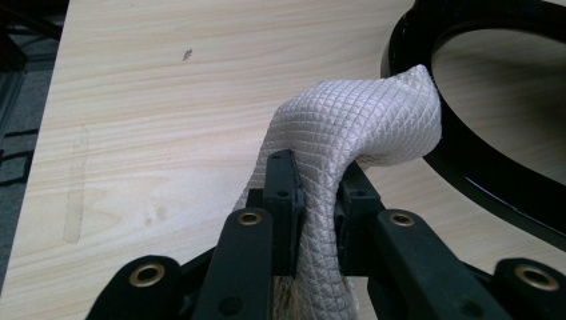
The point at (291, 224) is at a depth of 3.1 inches.
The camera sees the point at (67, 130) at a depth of 8.2 inches.
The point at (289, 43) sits 10.6 inches from the camera.
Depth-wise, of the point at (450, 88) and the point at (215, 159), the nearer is the point at (215, 159).
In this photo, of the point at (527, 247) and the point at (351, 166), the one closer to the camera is the point at (351, 166).
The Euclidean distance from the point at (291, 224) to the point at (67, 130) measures 8.2 inches.
